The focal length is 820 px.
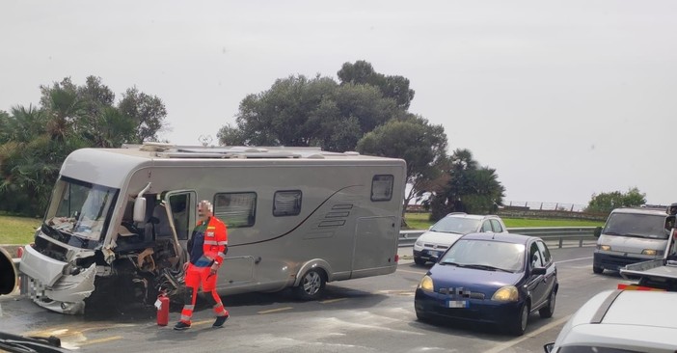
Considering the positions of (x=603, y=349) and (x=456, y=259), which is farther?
(x=456, y=259)

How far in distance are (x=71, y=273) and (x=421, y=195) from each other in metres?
35.4

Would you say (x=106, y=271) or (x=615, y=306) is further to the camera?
(x=106, y=271)

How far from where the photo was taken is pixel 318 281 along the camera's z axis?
15.2 metres

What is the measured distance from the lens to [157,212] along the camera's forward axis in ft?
42.1

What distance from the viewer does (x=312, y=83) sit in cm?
5381

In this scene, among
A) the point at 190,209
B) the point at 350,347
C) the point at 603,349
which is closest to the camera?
the point at 603,349

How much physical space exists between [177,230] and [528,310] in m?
5.69

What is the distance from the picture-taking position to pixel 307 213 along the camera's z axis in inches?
585

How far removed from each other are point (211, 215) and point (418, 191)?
34.2 m

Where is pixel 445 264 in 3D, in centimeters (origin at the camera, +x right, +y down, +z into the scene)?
(177, 147, 1372)

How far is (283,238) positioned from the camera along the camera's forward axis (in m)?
14.5

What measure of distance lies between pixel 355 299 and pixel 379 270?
1.02 meters

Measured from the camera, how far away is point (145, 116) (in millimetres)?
46188

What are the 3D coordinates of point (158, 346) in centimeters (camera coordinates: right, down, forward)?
(-228, 216, 1044)

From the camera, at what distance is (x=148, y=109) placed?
151ft

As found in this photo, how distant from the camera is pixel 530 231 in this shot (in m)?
33.1

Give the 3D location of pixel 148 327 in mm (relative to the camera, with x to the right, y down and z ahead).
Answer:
(-2697, 2148, 11727)

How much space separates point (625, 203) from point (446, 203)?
648 inches

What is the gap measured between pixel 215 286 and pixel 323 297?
150 inches

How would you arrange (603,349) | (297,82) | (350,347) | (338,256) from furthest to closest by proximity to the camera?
(297,82) → (338,256) → (350,347) → (603,349)

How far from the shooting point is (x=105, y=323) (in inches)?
464
